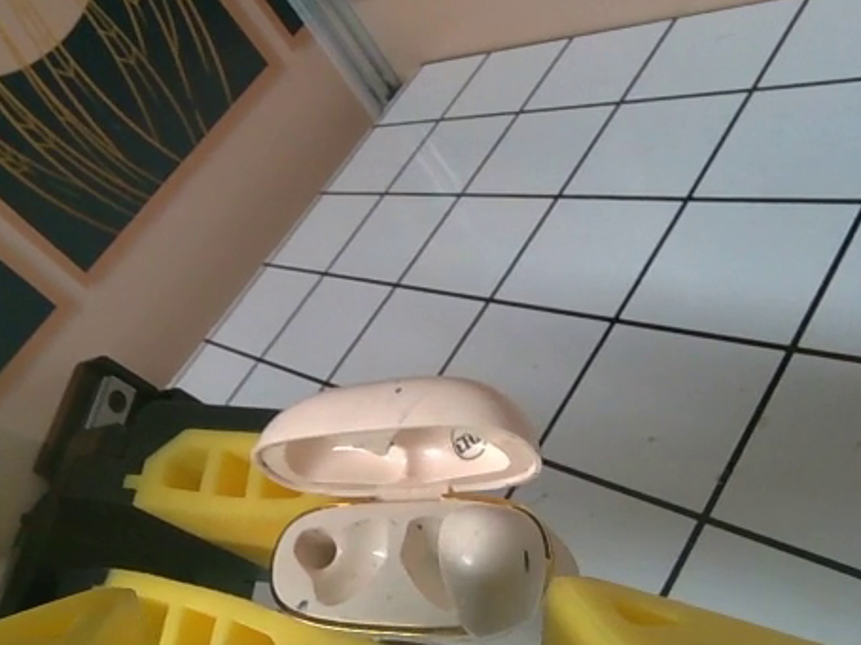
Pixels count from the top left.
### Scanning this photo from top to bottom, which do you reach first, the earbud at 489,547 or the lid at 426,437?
the lid

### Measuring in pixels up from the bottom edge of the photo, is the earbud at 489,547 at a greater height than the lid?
no

